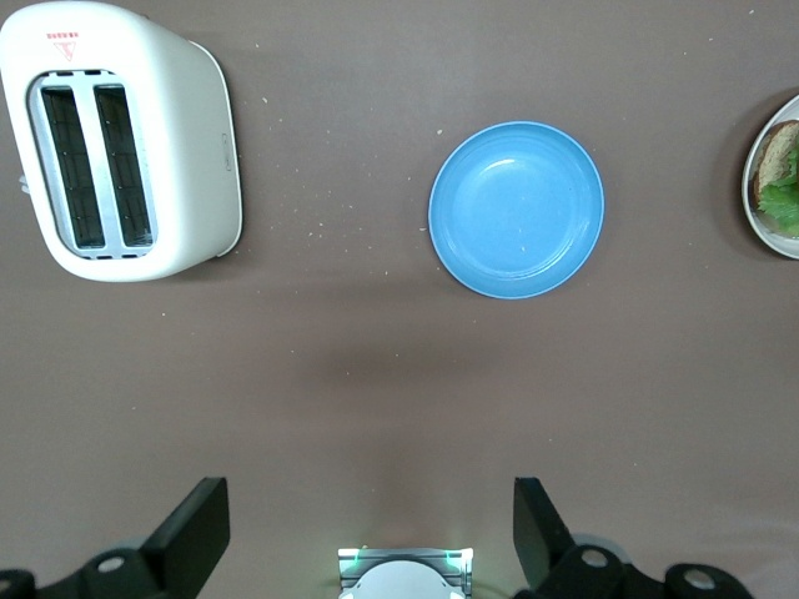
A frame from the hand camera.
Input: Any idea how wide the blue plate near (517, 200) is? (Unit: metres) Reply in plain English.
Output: The blue plate near (517, 200) has a width of 0.20 metres.
